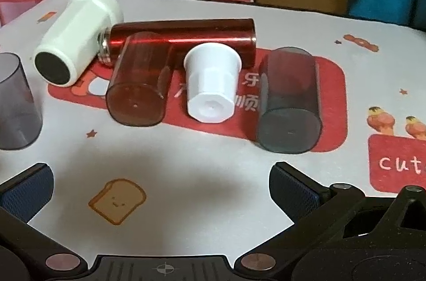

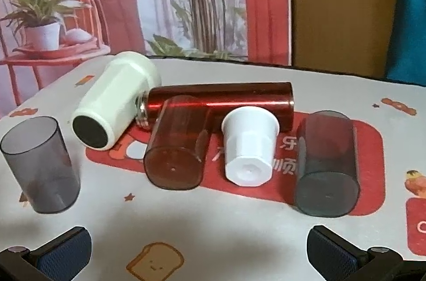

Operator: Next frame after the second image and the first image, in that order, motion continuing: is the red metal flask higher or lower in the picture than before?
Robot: Higher
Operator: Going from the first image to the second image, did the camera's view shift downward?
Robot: No
